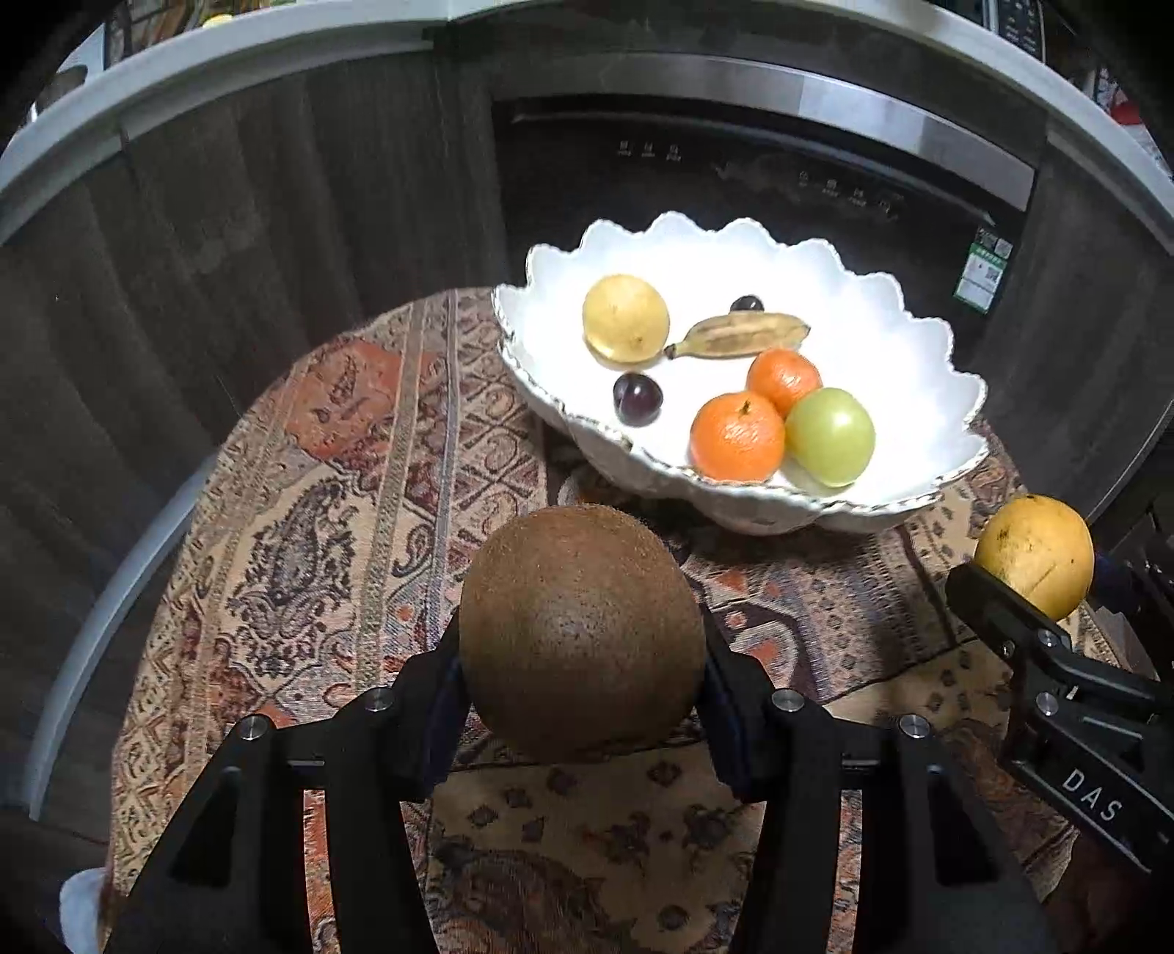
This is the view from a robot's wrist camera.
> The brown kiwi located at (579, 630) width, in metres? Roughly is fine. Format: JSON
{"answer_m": 0.05}
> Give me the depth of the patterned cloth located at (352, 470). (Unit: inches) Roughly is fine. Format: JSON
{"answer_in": 9}
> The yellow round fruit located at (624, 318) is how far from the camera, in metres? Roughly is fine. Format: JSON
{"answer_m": 0.24}
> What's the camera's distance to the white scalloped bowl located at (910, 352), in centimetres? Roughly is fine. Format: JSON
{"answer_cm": 23}
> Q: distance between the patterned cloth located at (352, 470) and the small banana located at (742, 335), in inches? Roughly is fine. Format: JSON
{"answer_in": 10}
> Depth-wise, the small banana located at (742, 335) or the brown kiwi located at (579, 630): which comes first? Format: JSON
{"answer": "brown kiwi"}
